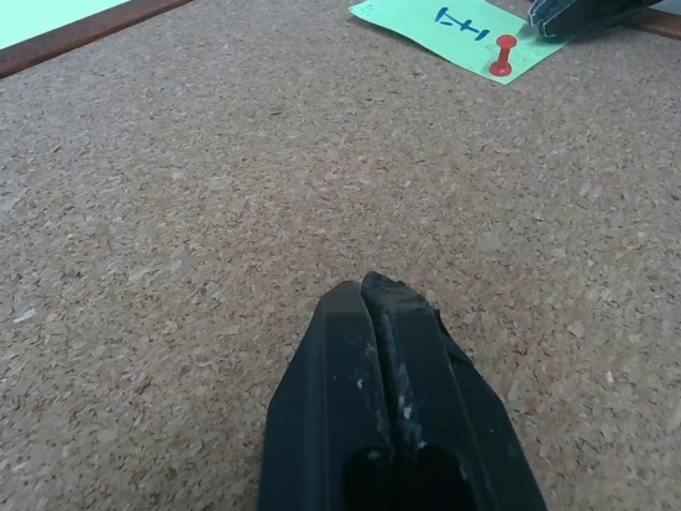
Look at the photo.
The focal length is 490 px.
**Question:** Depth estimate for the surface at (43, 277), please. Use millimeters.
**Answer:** 109 mm.

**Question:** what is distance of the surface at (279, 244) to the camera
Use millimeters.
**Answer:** 116 mm.

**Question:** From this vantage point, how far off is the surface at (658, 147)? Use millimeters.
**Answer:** 142 mm.

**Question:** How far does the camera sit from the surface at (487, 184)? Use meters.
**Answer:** 0.13 m.

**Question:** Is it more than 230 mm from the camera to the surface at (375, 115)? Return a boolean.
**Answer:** False

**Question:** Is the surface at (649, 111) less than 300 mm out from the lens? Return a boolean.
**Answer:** True

